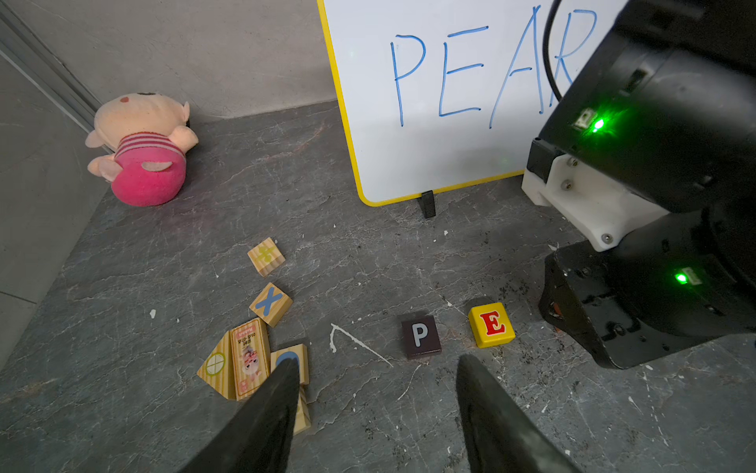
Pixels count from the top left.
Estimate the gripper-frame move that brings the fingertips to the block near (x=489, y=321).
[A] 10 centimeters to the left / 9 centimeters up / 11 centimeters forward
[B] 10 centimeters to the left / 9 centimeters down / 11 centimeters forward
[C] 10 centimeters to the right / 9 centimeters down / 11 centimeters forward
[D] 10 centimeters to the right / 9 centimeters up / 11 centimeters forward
C
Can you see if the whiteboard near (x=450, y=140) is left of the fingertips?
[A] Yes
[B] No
B
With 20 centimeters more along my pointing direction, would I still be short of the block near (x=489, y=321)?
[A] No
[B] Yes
A
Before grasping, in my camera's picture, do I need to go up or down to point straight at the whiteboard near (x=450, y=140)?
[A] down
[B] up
B
